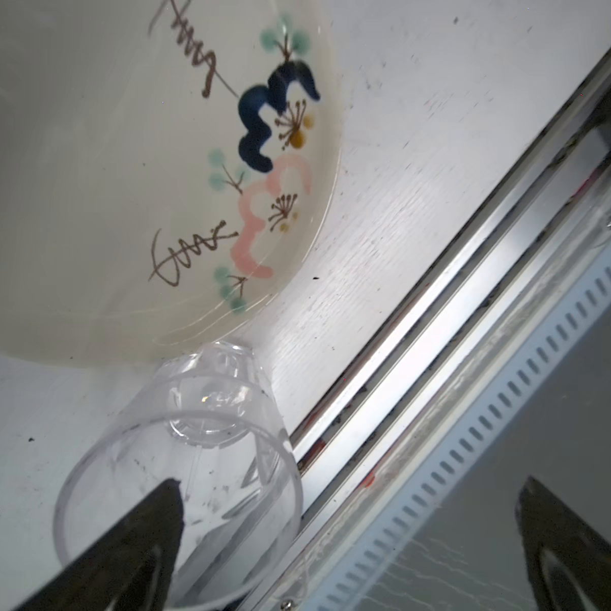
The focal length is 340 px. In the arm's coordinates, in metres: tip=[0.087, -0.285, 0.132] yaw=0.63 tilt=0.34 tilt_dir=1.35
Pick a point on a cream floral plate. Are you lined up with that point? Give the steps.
Cream floral plate: at (73, 158)
Going straight down, the gripper lands at: (290, 335)
Error right in the picture ≈ -0.090 m
Error up in the picture ≈ 0.090 m
Picture right, in the arm's axes = (cos(yaw), sin(yaw)) = (cos(0.63), sin(0.63)) = (0.808, 0.589)
Picture up, in the arm's axes = (-sin(yaw), cos(yaw)) = (-0.589, 0.808)
Move = error right * picture right + error up * picture up = -0.090 * (0.808, 0.589) + 0.090 * (-0.589, 0.808) = (-0.126, 0.020) m
Target = tip + move = (0.087, -0.285) + (-0.126, 0.020) = (-0.039, -0.265) m
Distance to move = sqrt((-0.126)^2 + 0.020^2) = 0.128 m
Lined up (within 0.02 m)? 0.128 >= 0.02, so no
